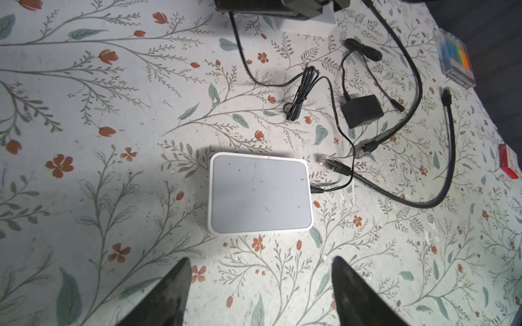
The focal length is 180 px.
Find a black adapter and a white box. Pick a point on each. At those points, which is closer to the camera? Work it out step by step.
Black adapter: pixel (362, 110), depth ≈ 25.5 cm
White box: pixel (260, 192), depth ≈ 17.6 cm
Comparison: 17.6 < 25.5
Answer: white box
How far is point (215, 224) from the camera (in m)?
0.152
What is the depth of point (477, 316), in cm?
26.2
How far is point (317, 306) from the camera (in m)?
0.186
